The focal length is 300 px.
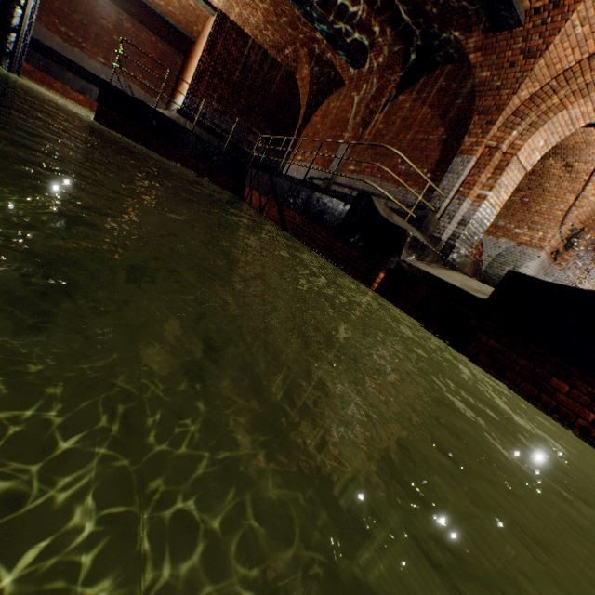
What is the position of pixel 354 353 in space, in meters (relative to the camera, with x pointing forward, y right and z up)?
(5.28, 1.01, -1.00)

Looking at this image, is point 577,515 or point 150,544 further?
point 150,544

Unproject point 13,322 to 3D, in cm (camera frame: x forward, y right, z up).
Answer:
(614, -587, -51)

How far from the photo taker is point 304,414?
19.2 feet

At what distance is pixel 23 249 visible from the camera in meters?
8.20

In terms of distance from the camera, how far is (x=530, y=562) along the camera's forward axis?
2.73 metres

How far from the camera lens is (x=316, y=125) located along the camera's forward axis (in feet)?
43.4

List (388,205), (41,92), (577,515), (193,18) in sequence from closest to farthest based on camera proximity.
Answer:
(577,515) → (388,205) → (193,18) → (41,92)

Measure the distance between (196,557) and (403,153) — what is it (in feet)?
32.4

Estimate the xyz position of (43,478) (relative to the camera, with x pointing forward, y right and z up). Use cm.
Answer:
(401, -343, -244)

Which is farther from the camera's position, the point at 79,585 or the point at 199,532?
the point at 199,532

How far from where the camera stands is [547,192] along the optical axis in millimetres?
9641

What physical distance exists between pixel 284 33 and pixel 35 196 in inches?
439

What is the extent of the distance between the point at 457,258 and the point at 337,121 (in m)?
8.32

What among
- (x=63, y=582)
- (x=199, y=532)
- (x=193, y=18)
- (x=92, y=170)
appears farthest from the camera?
(x=193, y=18)

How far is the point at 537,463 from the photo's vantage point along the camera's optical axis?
2.88 metres

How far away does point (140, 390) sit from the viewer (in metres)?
5.96

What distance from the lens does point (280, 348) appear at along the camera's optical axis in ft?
22.2

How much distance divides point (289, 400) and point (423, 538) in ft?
10.2

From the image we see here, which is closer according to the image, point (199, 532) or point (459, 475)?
point (459, 475)

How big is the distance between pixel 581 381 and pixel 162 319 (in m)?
8.63

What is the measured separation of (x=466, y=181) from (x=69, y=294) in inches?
403

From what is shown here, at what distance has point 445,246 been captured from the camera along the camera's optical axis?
6680 mm
